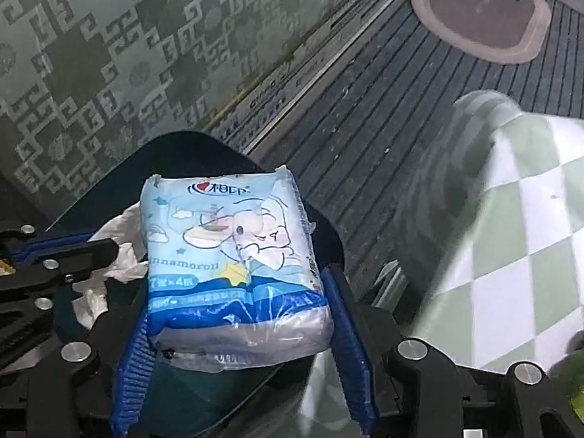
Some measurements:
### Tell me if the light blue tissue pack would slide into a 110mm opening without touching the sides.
Yes.

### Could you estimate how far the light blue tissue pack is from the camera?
Its depth is about 104mm.

